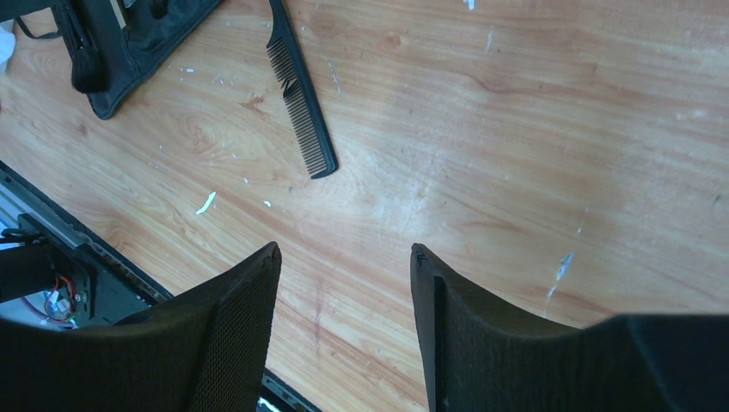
**Question:** how far do I still have to push forward to be even with the thin black comb at (284, 53)
(A) 0.07 meters
(B) 0.14 meters
**Answer:** B

**Question:** For alignment with the brush at (89, 79), would you move the gripper left or right?
(A) right
(B) left
**Answer:** B

**Question:** How far apart sideways are the gripper tips and the thin black comb at (284, 53), and in what direction?
(A) right by 0.04 meters
(B) left by 0.04 meters
**Answer:** B

**Question:** What is the forward (approach-axis) distance from the jaw tips to the brush at (89, 79)?
(A) 0.37 meters
(B) 0.22 meters
**Answer:** B

